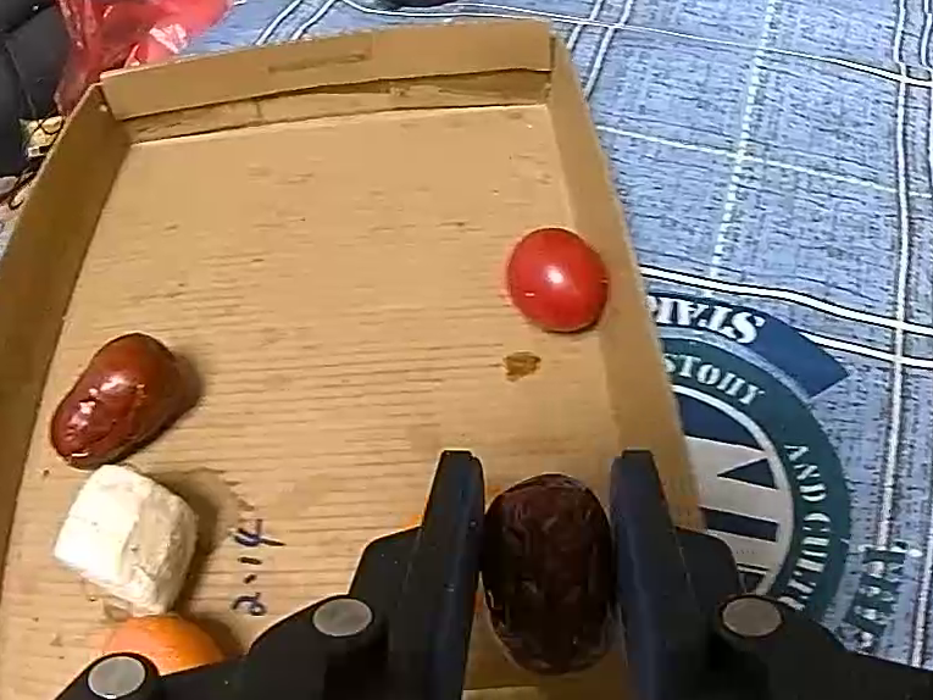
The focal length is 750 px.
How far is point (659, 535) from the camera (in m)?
0.096
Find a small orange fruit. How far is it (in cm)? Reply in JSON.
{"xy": [170, 644], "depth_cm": 14.5}
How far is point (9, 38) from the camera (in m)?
0.791
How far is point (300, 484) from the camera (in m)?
0.199
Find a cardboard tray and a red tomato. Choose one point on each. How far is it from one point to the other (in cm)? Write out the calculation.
Cardboard tray: at (312, 215), depth ~ 27.1 cm
Red tomato: at (556, 281), depth ~ 22.1 cm
Difference in the image plane ~ 9.3 cm
Depth difference = 27.1 - 22.1 = 5.0 cm
Total distance = sqrt(difference in the image plane**2 + depth difference**2) = sqrt(9.3**2 + 5.0**2) = 10.6 cm
